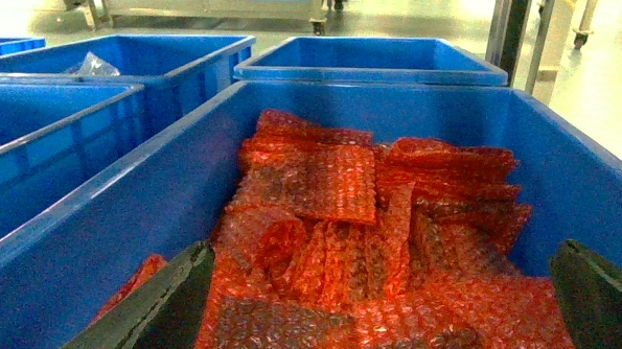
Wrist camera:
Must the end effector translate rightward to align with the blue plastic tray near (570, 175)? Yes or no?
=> yes
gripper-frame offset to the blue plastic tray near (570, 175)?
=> 17.4 cm to the right, then 11.3 cm down, then 21.5 cm forward
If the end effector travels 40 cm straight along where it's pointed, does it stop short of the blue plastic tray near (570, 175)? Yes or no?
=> no
